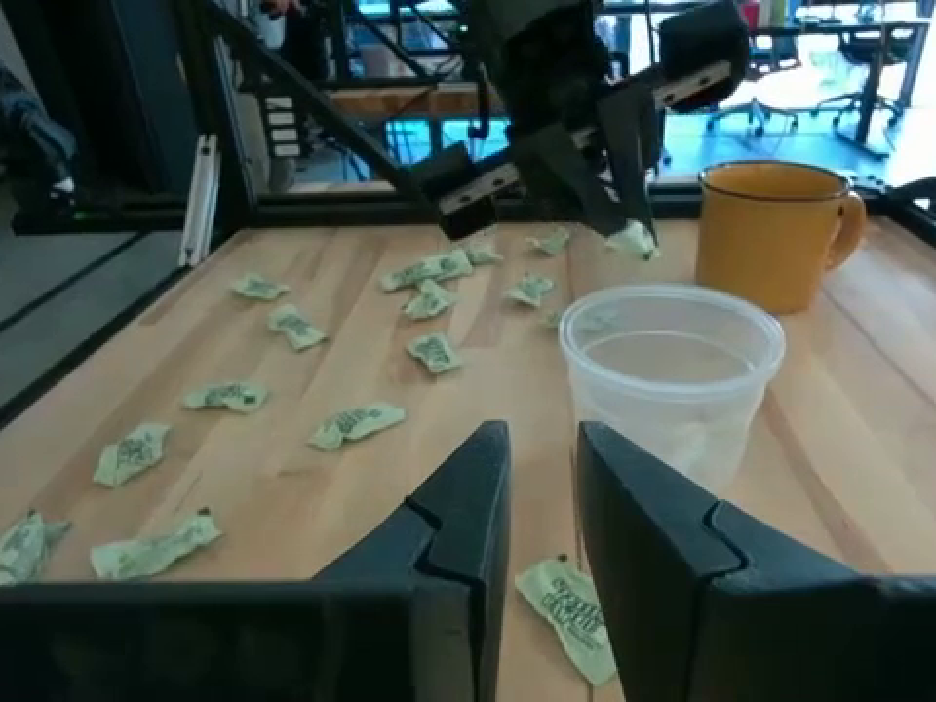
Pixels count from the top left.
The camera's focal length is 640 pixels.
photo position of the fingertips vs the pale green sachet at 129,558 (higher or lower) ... Higher.
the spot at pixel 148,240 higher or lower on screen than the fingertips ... Higher.
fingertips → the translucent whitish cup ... 26.4 centimeters.
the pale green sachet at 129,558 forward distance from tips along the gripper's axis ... 14.8 centimeters.
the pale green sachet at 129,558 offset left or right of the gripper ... 18.4 centimeters to the left.
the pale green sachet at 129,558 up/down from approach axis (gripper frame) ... 14.4 centimeters down.
